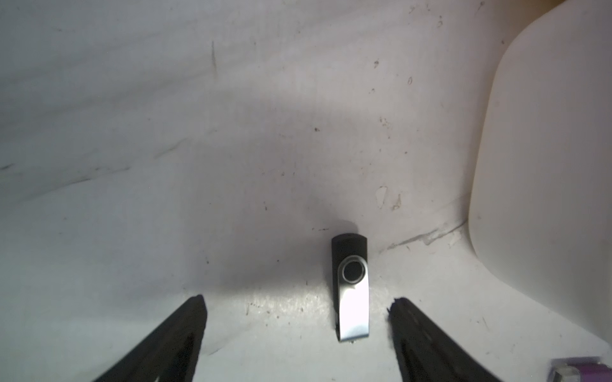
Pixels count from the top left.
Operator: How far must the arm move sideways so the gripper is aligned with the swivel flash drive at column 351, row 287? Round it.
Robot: It's 1 inch to the right.
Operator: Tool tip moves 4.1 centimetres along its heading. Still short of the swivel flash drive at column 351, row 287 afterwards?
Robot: No.
